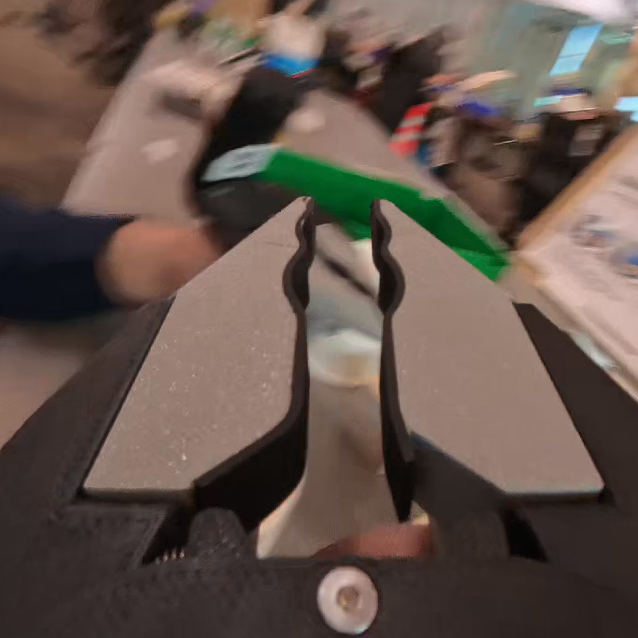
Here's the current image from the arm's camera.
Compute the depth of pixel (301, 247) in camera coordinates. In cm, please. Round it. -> 11 centimetres or so.
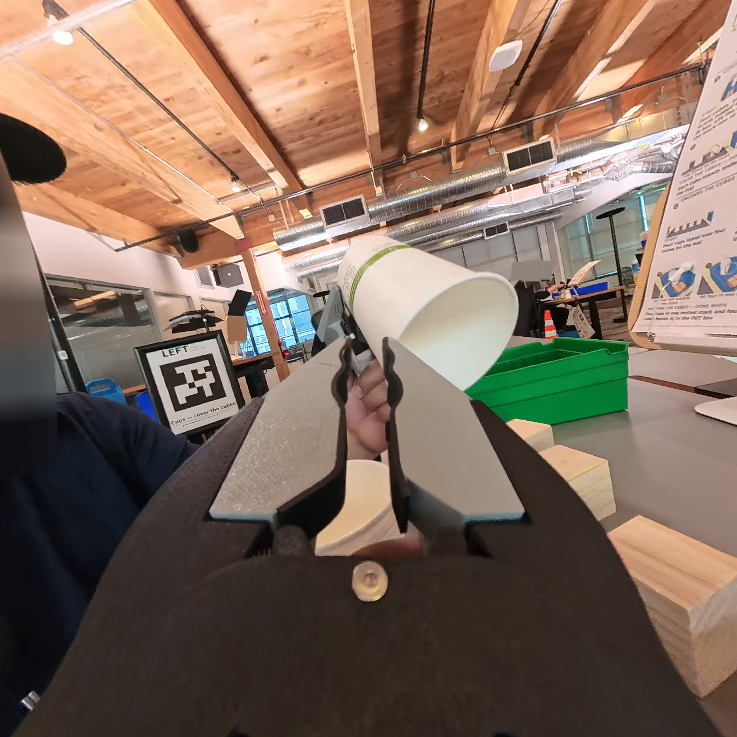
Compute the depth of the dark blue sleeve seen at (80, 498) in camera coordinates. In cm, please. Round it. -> 32 centimetres or so.
